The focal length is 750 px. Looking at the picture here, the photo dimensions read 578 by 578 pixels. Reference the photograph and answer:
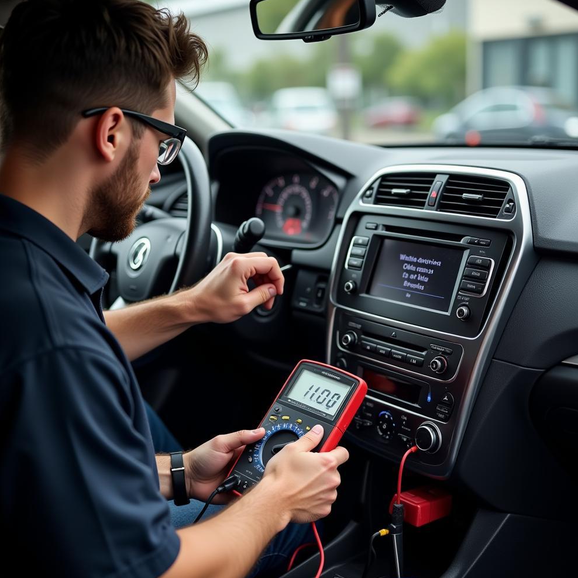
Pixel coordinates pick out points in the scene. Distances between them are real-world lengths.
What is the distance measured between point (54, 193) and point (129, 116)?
0.17m

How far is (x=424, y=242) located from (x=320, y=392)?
51cm

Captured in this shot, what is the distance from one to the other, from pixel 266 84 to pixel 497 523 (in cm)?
3185

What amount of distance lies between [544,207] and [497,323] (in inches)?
11.8

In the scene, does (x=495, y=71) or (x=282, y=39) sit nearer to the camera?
(x=282, y=39)

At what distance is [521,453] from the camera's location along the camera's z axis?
5.98 feet

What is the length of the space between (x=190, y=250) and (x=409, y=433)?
2.73 feet

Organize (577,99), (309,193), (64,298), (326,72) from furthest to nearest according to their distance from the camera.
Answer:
(326,72) → (577,99) → (309,193) → (64,298)

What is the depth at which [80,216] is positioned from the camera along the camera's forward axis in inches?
45.5

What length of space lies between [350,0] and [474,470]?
1105 millimetres

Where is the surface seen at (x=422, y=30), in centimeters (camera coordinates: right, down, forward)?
(518, -1002, 2901)

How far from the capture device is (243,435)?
5.27 ft

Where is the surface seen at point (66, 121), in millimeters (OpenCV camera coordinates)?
(-323, -243, 1089)

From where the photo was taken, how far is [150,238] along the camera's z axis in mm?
2473

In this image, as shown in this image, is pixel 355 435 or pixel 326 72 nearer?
pixel 355 435

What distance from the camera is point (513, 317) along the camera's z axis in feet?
5.71

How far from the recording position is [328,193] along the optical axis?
8.34 feet

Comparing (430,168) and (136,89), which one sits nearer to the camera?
(136,89)

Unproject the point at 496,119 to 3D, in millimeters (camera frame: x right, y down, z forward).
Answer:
(4640, -3802, 16762)

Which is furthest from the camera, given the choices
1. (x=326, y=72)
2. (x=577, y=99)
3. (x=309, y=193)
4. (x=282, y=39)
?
(x=326, y=72)

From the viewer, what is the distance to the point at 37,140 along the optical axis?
43.0 inches

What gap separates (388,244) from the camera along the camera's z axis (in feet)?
6.80

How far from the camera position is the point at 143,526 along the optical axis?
959 millimetres
